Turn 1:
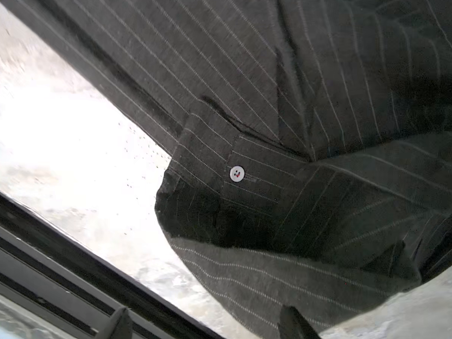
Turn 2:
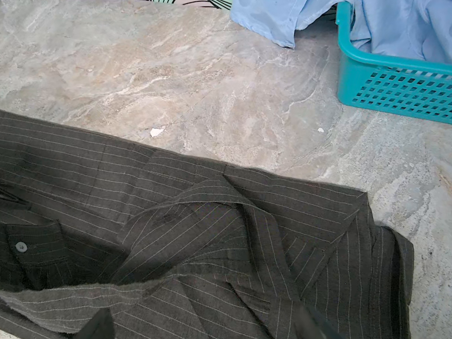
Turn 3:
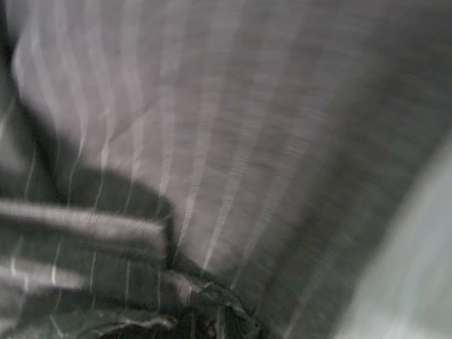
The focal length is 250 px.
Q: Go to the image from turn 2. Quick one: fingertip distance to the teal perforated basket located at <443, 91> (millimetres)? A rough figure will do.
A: About 399mm from the teal perforated basket located at <443, 91>.
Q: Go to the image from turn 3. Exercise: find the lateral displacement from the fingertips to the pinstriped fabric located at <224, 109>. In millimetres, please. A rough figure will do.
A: Close to 8mm to the right.
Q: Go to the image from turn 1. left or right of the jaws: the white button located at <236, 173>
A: Looks like right.
